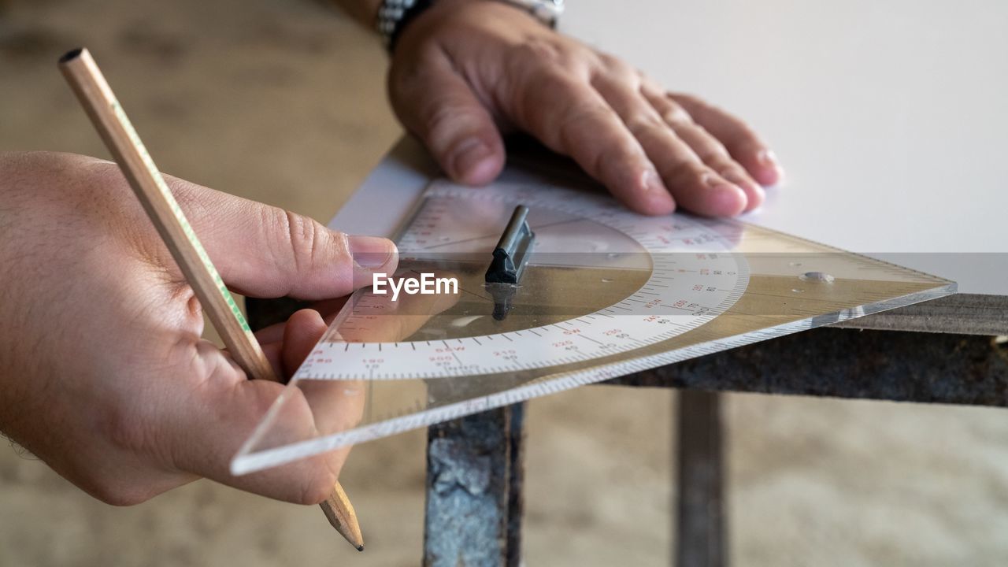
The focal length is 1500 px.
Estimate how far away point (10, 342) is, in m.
0.461
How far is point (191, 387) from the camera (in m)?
0.447
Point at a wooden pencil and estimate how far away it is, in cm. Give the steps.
Pixel: (184, 242)
Edges: (68, 53), (362, 549)
Size in the image = √((362 − 68)² + (549 − 53)²) = 577 px
True size ≈ 16.5 cm
Depth = focal length × true size / size in the image = 1500 × 16.5 / 577 = 42.9 cm
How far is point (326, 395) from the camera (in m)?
0.437
